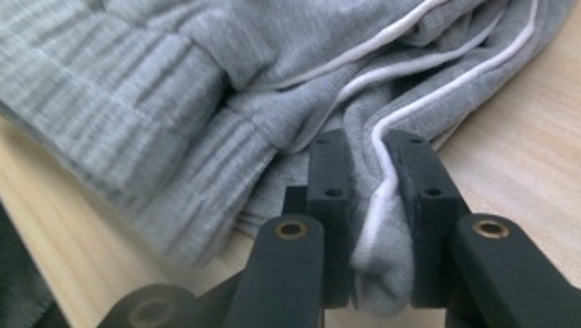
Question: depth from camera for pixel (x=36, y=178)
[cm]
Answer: 17.1 cm.

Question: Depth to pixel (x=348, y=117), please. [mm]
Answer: 103 mm.

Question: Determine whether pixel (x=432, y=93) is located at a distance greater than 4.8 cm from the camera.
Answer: Yes.

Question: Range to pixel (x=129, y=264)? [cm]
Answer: 12.6 cm.

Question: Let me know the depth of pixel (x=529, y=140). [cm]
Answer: 11.5 cm.

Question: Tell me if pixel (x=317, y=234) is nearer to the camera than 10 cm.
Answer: Yes.

